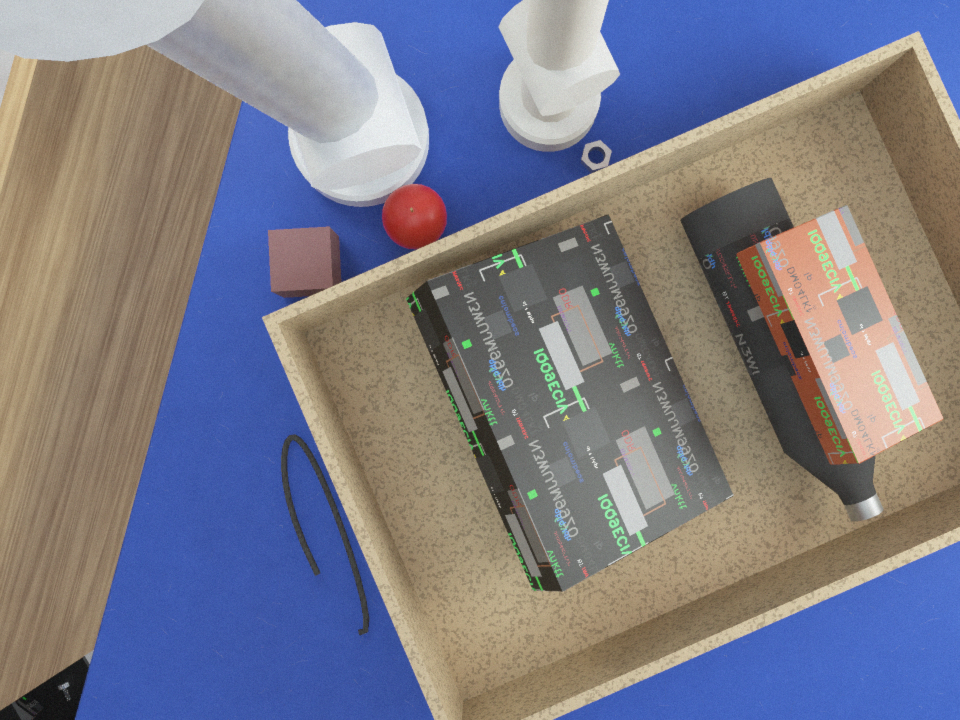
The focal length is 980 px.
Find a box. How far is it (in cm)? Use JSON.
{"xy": [569, 401], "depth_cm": 82.7}
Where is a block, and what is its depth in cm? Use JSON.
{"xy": [303, 261], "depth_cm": 88.0}
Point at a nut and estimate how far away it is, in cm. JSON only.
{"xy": [600, 148], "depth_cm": 92.7}
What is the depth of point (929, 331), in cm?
92.6
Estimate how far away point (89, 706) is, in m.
0.92
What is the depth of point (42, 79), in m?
0.85
